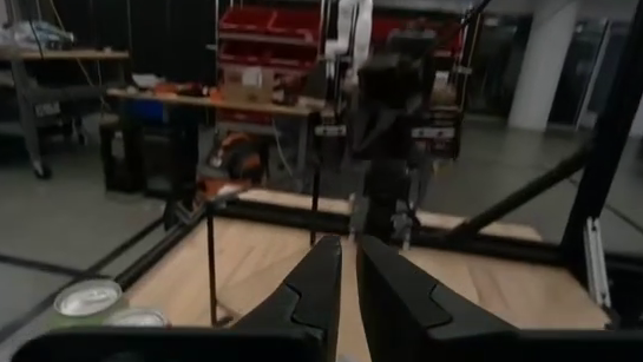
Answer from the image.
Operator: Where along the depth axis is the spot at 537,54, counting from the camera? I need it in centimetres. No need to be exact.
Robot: 485 centimetres
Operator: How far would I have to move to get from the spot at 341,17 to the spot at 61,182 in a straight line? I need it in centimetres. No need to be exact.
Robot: 252 centimetres
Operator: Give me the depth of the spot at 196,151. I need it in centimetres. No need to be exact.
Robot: 316 centimetres
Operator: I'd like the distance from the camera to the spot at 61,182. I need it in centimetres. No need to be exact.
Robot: 302 centimetres
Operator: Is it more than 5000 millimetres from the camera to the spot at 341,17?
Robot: No
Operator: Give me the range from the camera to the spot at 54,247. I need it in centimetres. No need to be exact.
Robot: 213 centimetres
